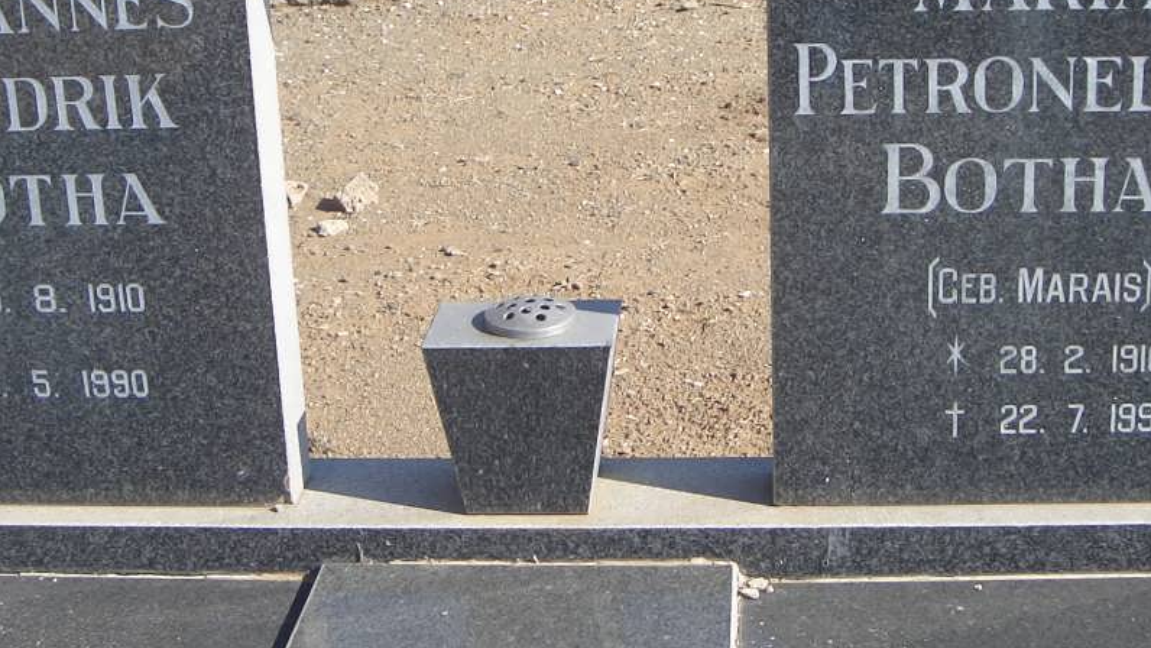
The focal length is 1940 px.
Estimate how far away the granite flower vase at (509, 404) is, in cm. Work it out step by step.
Edges: (521, 297), (521, 515)
True size ≈ 25.1 cm
Apparent size = 515 − 297 = 218 px
Depth = focal length × true size / apparent size = 1940 × 25.1 / 218 = 223.4 cm
